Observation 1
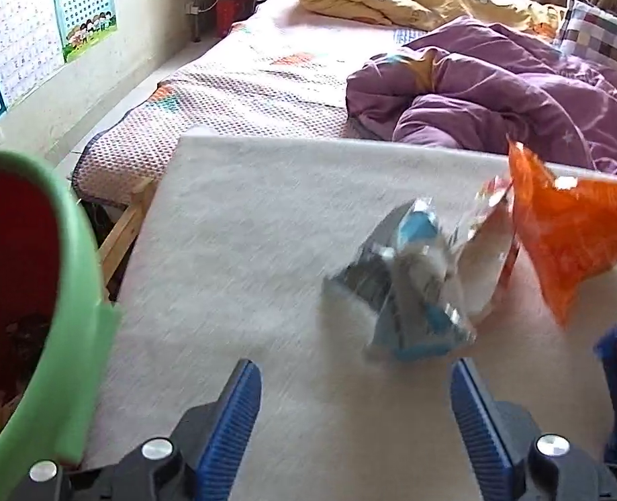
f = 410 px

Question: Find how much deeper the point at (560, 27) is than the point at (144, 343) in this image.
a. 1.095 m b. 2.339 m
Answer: a

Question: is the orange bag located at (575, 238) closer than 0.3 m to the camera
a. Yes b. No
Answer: a

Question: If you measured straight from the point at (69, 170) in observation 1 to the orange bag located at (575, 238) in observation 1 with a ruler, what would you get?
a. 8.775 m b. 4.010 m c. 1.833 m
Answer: c

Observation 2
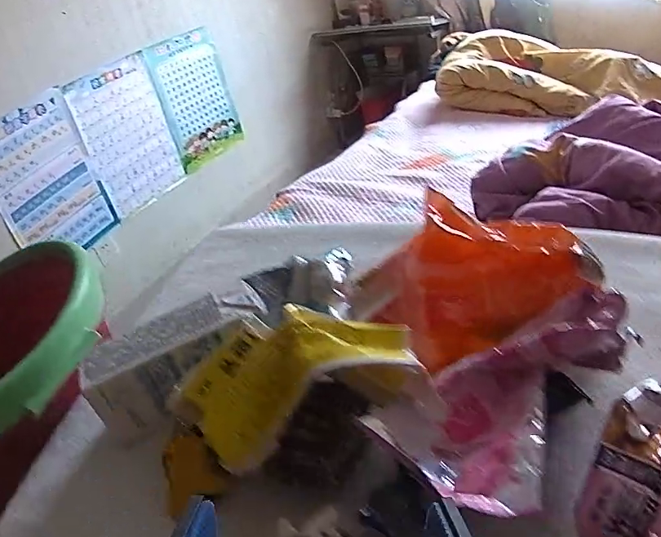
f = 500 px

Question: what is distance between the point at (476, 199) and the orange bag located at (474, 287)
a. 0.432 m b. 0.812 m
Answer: b

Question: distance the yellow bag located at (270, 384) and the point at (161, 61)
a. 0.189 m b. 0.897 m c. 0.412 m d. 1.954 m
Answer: d

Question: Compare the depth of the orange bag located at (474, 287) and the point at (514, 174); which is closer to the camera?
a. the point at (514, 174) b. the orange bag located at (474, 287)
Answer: b

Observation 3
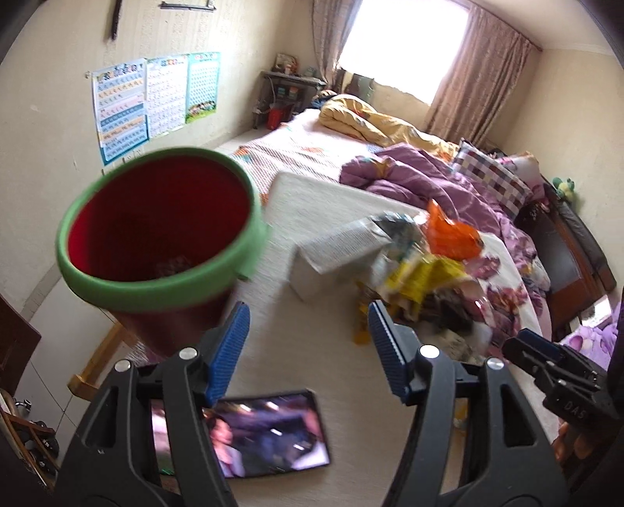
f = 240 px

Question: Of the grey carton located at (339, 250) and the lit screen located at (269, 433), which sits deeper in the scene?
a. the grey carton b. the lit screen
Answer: a

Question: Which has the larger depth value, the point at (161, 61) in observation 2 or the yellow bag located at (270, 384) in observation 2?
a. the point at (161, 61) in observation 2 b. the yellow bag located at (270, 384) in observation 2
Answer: a

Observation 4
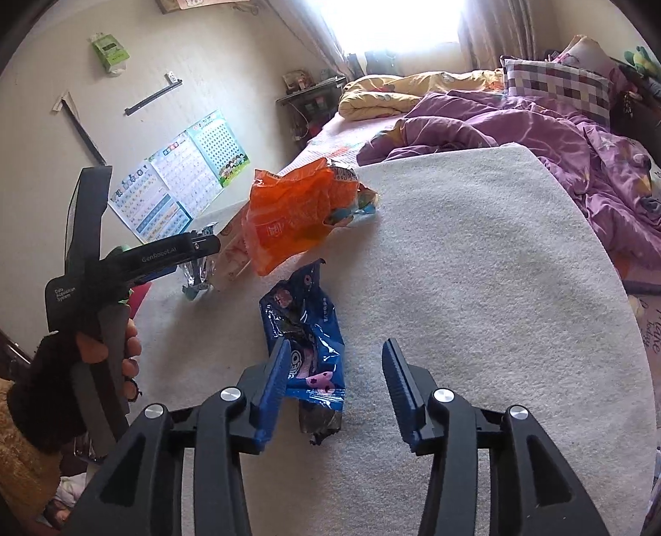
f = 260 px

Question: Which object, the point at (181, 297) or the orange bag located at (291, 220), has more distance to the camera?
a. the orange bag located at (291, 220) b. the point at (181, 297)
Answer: b

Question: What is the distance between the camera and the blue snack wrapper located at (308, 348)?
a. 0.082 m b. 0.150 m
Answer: b

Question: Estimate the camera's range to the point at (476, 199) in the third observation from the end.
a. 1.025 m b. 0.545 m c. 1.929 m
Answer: a

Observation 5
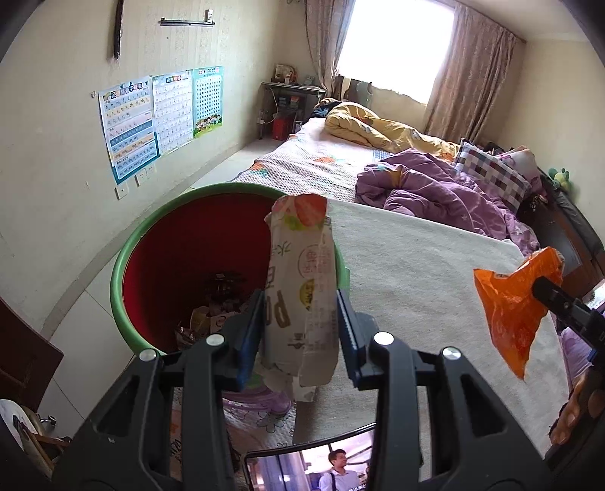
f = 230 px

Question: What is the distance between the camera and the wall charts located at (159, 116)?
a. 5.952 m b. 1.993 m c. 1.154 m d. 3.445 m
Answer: c

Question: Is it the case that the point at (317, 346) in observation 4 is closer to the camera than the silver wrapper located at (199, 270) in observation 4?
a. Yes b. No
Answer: a

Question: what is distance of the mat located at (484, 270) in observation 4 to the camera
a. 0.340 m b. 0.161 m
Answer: b

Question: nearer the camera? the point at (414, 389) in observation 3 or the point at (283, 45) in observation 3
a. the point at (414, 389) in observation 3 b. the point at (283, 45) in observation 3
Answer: a

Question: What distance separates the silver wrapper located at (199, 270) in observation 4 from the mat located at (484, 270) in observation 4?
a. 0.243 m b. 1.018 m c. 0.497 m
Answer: a

